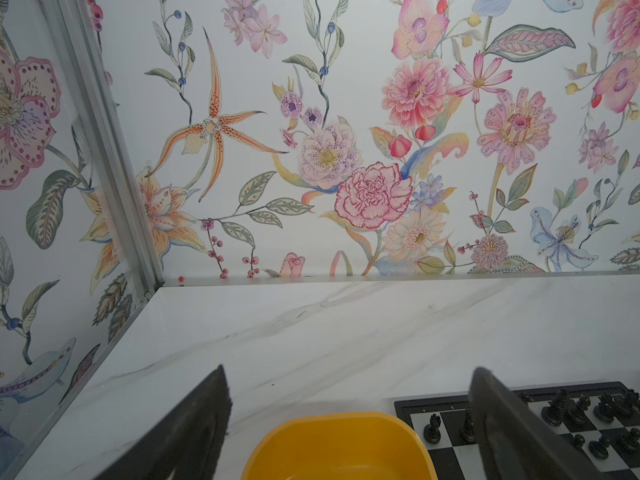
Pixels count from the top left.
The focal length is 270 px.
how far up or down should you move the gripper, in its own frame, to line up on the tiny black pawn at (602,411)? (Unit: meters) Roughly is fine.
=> Down 0.24 meters.
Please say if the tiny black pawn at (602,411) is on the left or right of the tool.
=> Right.
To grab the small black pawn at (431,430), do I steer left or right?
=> Right.
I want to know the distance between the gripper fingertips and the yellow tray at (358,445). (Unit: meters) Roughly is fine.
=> 0.24 meters.
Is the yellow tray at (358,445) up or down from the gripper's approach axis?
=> Down.
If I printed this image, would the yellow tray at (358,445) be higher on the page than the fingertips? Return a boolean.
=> False.
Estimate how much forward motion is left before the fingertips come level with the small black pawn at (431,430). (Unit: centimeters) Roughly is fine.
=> 11 centimeters.
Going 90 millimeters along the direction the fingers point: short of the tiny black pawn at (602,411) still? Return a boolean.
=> True
